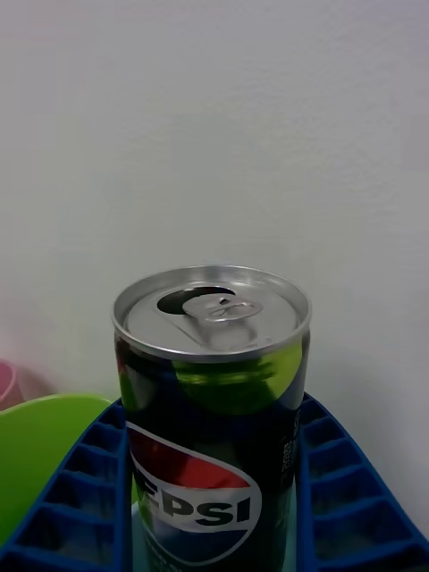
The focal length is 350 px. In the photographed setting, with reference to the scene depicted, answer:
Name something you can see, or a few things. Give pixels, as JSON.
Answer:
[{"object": "can", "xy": [211, 421]}]

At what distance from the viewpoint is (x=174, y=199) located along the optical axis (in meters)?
0.207

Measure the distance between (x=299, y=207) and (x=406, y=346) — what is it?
8.5cm

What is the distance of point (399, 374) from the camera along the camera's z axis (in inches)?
6.95

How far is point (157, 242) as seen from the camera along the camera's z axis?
225 millimetres

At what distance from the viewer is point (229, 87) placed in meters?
0.169

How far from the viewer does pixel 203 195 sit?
19.7cm

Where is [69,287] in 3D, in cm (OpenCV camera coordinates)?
(-11.8, -0.1, 29.3)

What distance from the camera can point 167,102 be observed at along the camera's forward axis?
18.8 centimetres

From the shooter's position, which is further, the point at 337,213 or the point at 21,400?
the point at 21,400

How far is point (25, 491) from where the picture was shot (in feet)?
0.998

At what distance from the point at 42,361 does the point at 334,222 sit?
326mm

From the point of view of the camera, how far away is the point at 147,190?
215mm

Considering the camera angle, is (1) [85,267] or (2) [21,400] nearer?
(1) [85,267]

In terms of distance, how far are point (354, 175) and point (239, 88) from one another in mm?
69

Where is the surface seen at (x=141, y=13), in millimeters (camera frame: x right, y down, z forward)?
(-36, -142, 179)

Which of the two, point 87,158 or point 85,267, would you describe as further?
point 85,267

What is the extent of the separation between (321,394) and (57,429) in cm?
23.5
